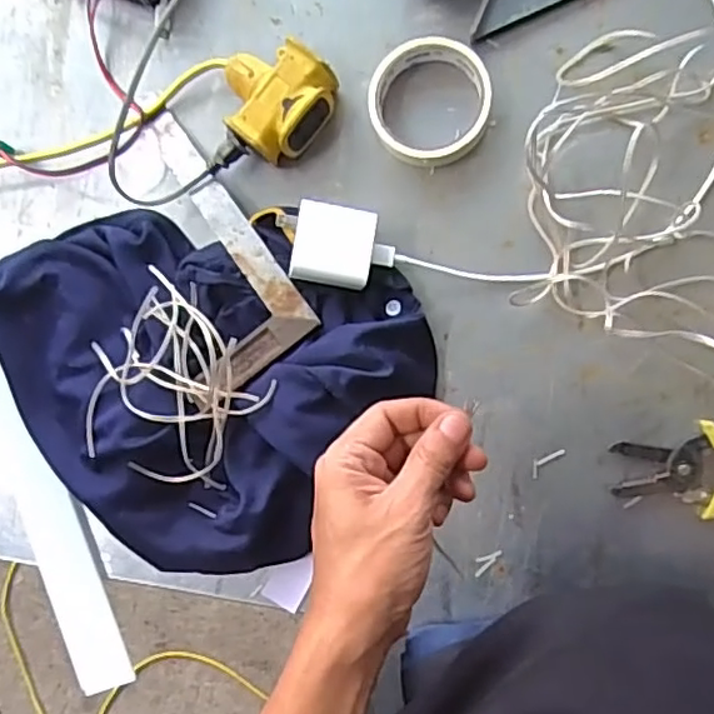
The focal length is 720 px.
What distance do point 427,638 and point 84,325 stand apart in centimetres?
35.8

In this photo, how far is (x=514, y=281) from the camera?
550 millimetres

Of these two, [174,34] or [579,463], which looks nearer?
[579,463]

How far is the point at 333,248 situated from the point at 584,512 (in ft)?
0.885

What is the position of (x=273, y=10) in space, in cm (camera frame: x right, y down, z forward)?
(-6.9, -28.5, 59.5)

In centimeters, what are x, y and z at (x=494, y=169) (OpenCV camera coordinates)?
(10.6, -14.5, 56.1)

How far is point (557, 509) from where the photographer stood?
1.767 ft

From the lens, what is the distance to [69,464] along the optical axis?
58.0 cm

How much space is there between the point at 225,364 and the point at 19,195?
0.881 ft

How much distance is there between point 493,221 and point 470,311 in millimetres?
72

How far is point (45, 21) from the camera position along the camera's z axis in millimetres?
632

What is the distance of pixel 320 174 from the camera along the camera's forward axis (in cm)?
58.3

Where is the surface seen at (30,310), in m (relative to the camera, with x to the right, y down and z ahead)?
(-0.268, -0.038, 0.588)

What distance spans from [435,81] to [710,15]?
0.663ft

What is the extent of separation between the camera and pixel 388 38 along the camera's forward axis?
1.900 ft

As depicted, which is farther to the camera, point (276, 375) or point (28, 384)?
point (28, 384)

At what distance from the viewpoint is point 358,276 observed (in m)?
0.533

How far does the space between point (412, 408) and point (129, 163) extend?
35.9 centimetres

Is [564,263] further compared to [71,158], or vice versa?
[71,158]

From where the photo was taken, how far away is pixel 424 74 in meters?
0.559

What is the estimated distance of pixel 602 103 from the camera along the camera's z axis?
0.524 metres
